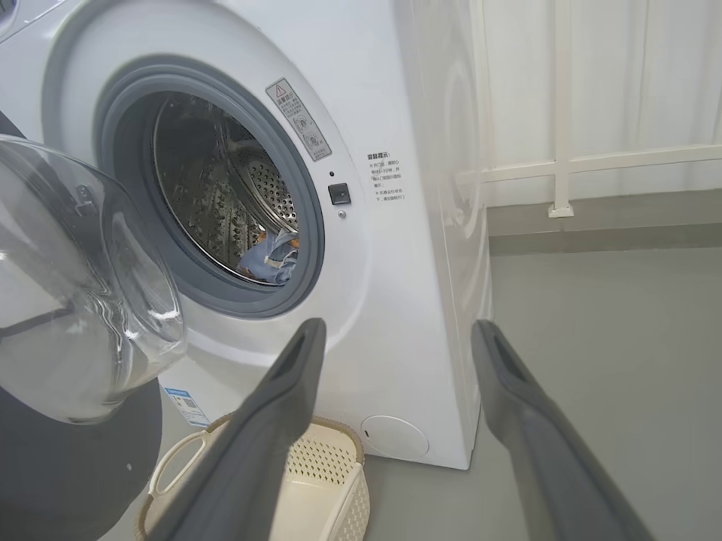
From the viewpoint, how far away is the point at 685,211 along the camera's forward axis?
1010mm

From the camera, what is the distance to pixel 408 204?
14.65 inches

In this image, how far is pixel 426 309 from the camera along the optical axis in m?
0.425

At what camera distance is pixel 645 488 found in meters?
0.468

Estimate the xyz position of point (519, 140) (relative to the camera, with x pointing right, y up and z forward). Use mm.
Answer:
(508, 422, 1183)

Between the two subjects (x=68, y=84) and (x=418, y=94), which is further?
(x=68, y=84)

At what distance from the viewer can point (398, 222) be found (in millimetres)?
384

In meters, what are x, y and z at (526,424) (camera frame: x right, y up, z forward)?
(0.033, -0.031, 0.069)

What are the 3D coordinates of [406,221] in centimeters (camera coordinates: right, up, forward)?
(4.6, 5.1, 38.1)

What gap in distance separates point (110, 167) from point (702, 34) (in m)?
1.351

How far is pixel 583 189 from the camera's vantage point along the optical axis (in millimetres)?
1211

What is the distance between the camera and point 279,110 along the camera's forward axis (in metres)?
0.396

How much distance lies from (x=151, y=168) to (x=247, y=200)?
33.0 centimetres

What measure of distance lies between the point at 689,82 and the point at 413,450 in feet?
3.938

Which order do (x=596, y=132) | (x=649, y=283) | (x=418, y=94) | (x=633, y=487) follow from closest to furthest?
(x=418, y=94) < (x=633, y=487) < (x=649, y=283) < (x=596, y=132)

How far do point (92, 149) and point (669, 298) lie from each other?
3.791 ft

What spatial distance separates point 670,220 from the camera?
988 millimetres

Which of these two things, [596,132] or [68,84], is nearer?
[68,84]

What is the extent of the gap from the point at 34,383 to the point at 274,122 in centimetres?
31.1

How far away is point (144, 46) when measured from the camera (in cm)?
41.9

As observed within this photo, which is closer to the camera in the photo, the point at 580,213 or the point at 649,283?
the point at 649,283

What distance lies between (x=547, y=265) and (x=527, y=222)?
18.6 cm

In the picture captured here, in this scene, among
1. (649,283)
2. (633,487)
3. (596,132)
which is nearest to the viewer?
(633,487)
